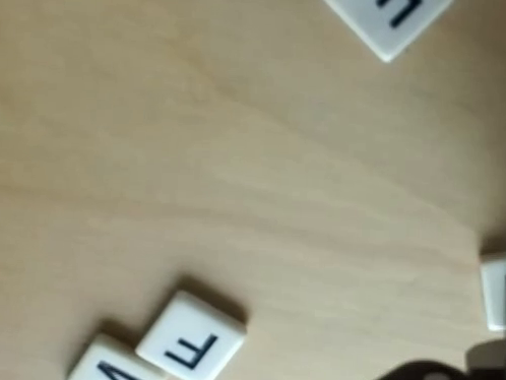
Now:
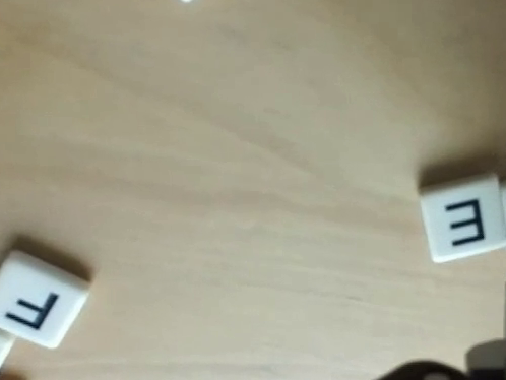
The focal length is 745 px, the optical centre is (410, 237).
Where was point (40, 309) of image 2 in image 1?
[197, 349]
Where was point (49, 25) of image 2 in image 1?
[249, 78]
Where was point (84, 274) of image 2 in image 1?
[242, 318]
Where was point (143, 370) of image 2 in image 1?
out of view
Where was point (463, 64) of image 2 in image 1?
out of view
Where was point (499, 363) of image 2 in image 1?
on the gripper
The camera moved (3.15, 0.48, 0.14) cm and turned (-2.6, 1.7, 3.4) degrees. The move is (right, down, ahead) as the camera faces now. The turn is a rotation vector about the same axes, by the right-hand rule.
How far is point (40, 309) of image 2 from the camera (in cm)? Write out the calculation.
Match in image 1: (197, 349)
Lens distortion: small
With the camera's turn undone = (197, 349) rotated by (2.6, -1.7, -3.4) degrees = (180, 329)
Disparity in x = 180 − 40 = 140 px
Pixels from centre = 180 − 410 = -230 px
Depth = (focal length × move right − pixels from centre × move ahead) ÷ disparity = (745 × 3.15 − (-230) × 0.14) ÷ 140 = (2346.75 − (-32.2)) ÷ 140 = 2378.95 ÷ 140 = 17.0 cm
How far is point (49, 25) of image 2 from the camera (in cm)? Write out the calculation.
Match in image 1: (249, 78)
Lens distortion: small
With the camera's turn undone = (249, 78) rotated by (2.6, -1.7, -3.4) degrees = (214, 52)
Disparity in x = 214 − 49 = 165 px
Pixels from centre = 214 − 410 = -196 px
Depth = (focal length × move right − pixels from centre × move ahead) ÷ disparity = (745 × 3.15 − (-196) × 0.14) ÷ 165 = (2346.75 − (-27.44)) ÷ 165 = 2374.19 ÷ 165 = 14.4 cm
